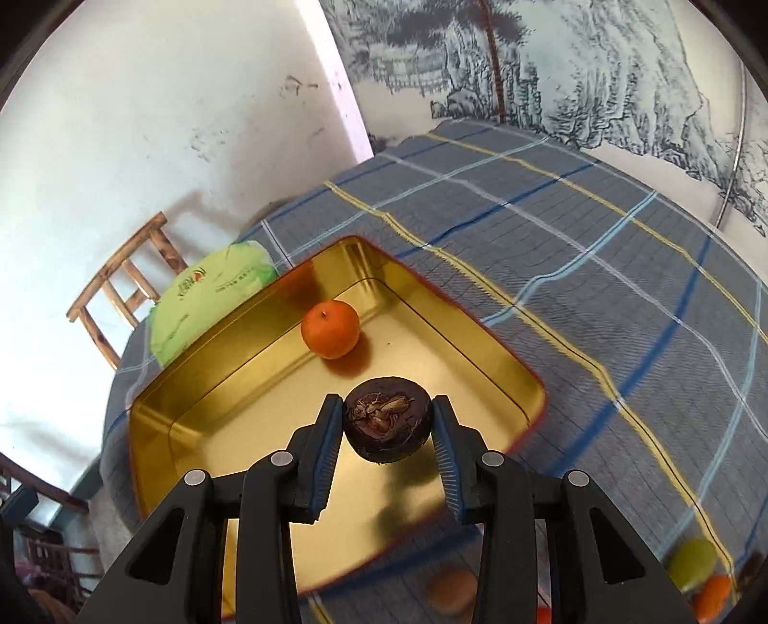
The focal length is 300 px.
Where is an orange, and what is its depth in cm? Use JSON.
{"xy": [331, 323], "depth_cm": 18.5}
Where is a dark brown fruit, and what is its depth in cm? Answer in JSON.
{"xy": [388, 414], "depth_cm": 10.0}
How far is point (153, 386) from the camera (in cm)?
17.4
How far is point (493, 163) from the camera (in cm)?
34.3
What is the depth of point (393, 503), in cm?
14.4
